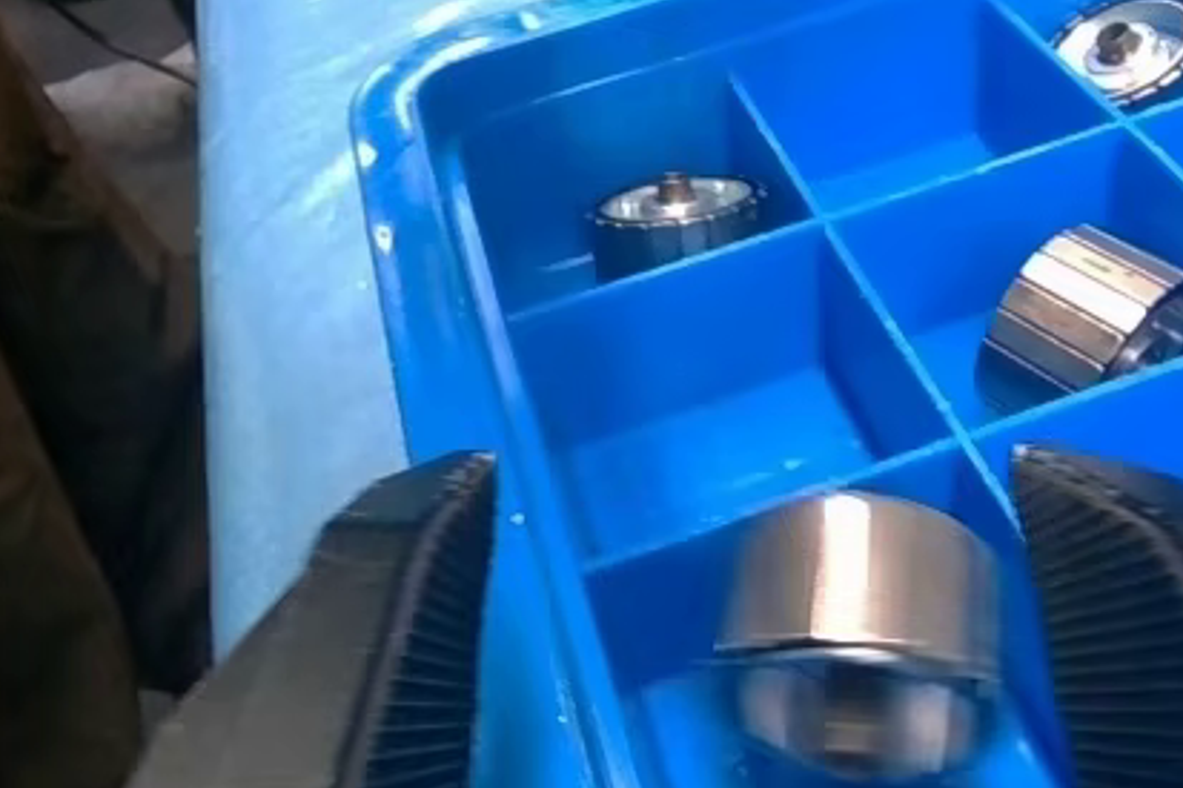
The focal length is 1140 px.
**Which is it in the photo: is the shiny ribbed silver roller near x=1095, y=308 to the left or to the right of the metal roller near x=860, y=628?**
Right

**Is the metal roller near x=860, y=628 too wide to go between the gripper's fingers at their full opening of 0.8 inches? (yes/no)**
Yes

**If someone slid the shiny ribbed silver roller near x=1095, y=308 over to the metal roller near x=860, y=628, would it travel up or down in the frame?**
Down

